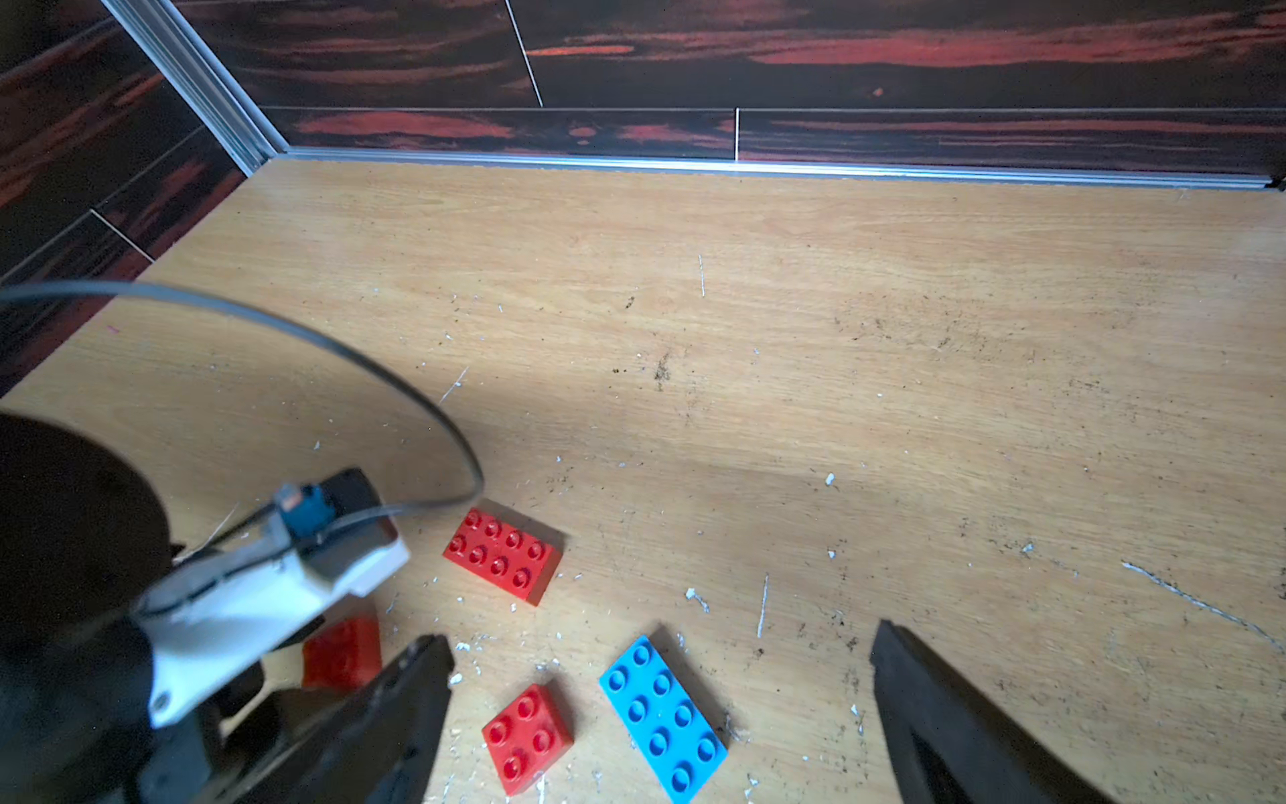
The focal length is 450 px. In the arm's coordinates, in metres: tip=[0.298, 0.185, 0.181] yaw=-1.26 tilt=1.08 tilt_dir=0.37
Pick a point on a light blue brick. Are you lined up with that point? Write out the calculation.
Light blue brick: pixel (661, 716)
Spot straight below the gripper: (686, 705)
Offset right in the picture ≈ -0.012 m
Offset up in the picture ≈ -0.005 m
Picture right, in the arm's axes = (cos(yaw), sin(yaw)) = (cos(-1.26), sin(-1.26)) = (0.306, -0.952)
Picture up, in the arm's axes = (-sin(yaw), cos(yaw)) = (0.952, 0.306)
Move = offset right * picture right + offset up * picture up = -0.012 * (0.306, -0.952) + (-0.005) * (0.952, 0.306) = (-0.008, 0.010) m
New position = tip + move = (0.298, 0.185) + (-0.008, 0.010) = (0.290, 0.195) m
Distance to move = sqrt((-0.008)^2 + 0.010^2) = 0.013 m
Lined up (within 0.02 m)? 0.013 < 0.02, so yes
